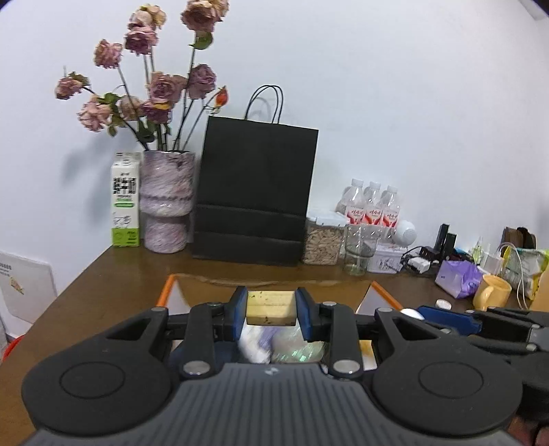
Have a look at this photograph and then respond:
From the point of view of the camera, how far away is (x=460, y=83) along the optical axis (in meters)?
0.642

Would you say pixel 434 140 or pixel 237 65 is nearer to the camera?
pixel 237 65

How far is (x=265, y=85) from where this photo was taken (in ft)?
1.944

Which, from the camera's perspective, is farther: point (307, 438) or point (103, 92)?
point (103, 92)

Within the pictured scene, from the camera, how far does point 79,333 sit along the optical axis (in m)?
0.269

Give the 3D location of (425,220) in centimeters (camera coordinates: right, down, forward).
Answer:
(53.3, -3.3, 78.2)

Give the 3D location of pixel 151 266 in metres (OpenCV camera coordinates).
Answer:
(-0.266, 0.081, 0.516)

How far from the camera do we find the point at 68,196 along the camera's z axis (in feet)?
2.001

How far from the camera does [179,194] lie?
55.5 cm

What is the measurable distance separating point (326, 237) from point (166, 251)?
1.296 feet

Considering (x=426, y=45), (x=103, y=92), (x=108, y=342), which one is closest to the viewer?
(x=108, y=342)

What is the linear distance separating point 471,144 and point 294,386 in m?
1.063

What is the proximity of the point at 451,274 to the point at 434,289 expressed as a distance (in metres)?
0.063

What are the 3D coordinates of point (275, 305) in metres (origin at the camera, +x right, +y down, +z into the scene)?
(0.001, 0.043, 0.141)

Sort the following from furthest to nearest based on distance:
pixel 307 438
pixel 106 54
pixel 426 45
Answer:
pixel 426 45, pixel 106 54, pixel 307 438

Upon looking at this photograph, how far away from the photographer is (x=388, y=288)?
565 mm

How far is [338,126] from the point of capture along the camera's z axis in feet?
2.154

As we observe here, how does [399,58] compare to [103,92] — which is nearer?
[103,92]

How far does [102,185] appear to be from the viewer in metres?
0.621

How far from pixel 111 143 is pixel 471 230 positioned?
1327 millimetres

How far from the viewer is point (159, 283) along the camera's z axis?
453mm

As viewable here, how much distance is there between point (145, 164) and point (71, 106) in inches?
15.55

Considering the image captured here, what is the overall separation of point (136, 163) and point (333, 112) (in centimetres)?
53.3
